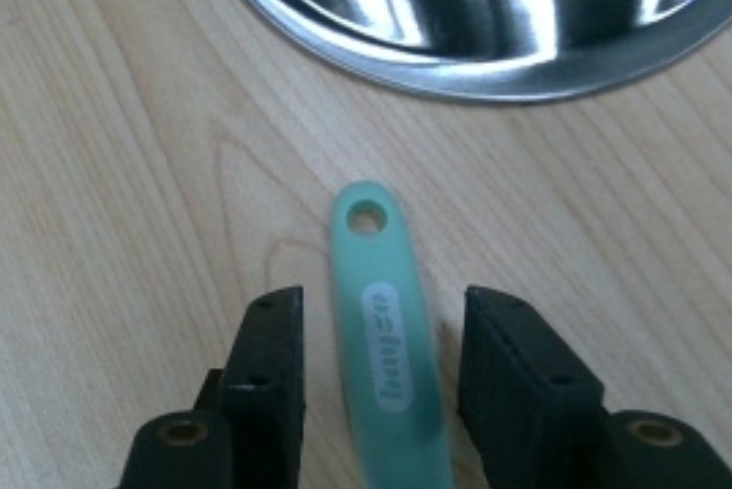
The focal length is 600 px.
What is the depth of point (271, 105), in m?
0.13
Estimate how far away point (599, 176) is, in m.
0.12
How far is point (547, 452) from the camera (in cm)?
7.1
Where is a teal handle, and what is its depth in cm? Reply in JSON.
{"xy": [386, 381], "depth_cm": 11.2}
